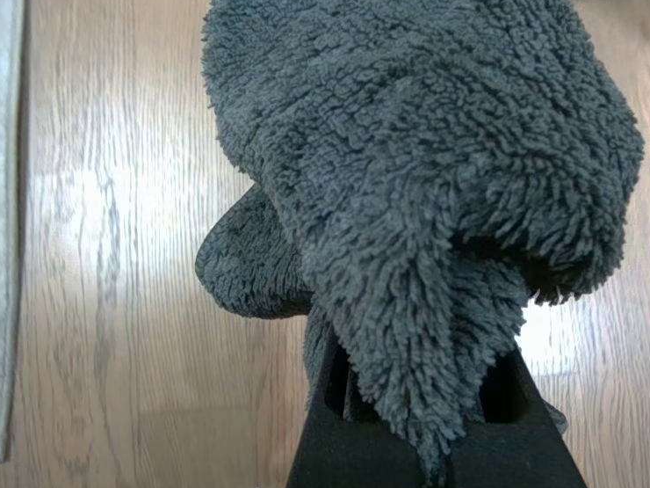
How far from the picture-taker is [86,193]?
2.340 feet

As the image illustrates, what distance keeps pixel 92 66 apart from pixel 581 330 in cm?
69.2

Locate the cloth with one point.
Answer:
[414, 123]

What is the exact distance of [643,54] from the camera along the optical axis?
72.3 cm

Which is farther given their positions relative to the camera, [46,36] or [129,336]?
[46,36]

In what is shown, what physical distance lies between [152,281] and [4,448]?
0.806 feet

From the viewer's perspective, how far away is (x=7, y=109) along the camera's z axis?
0.733m

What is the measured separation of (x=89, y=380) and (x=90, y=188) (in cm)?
23.1

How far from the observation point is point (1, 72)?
0.745 metres

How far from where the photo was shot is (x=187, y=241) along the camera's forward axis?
69.2 cm

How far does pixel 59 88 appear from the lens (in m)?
0.746

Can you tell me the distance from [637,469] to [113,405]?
60.2cm

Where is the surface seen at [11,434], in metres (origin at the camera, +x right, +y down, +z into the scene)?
(-0.356, 0.217, 0.657)

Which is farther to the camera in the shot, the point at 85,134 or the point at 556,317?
the point at 85,134

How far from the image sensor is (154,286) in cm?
68.4

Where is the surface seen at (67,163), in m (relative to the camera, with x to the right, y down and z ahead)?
(-0.319, -0.099, 0.723)

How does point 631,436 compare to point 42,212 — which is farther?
point 42,212

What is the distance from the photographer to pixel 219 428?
0.643m
